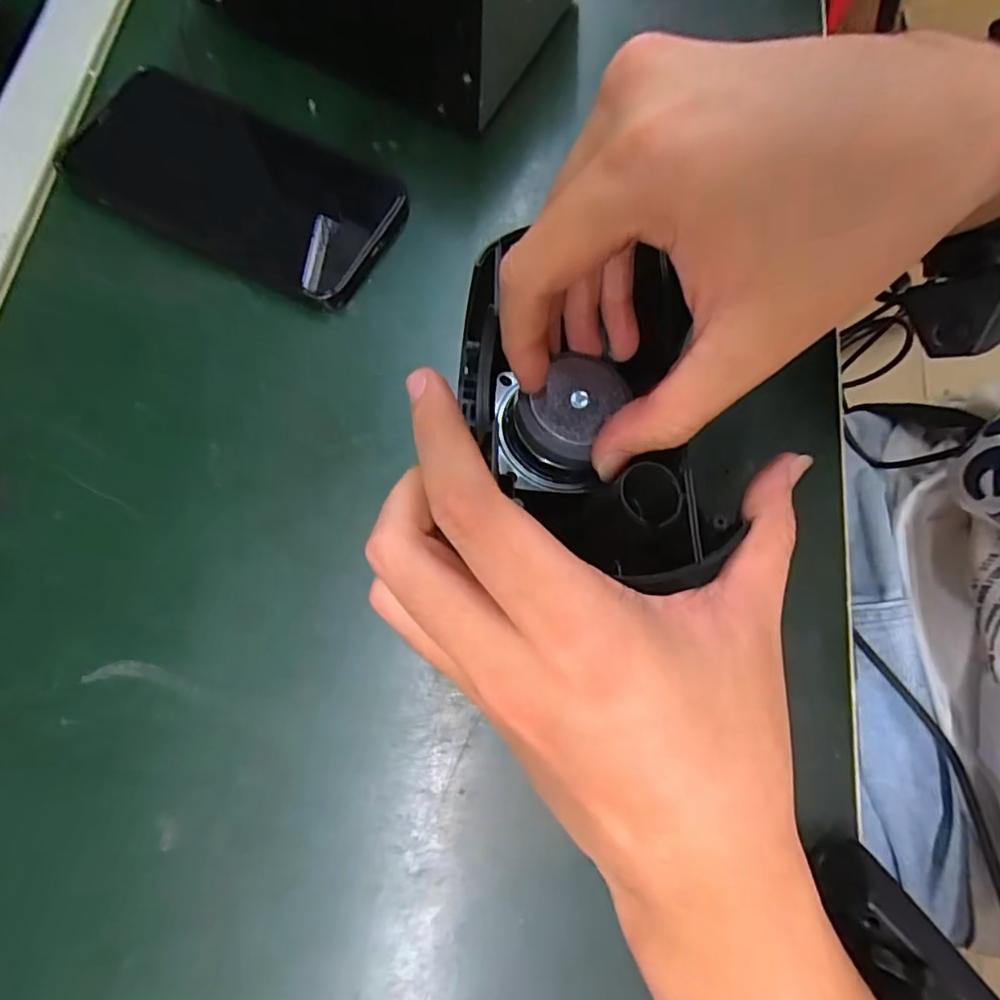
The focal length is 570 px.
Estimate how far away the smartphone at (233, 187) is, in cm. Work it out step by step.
Edge pixels: (90, 119), (378, 258)
True size across the line of sight ≈ 15.7 cm
Size in the image = √((378 − 90)² + (258 − 119)²) = 320 px
Depth = focal length × true size ÷ size in the image = 570 × 15.7 ÷ 320 = 28.0 cm
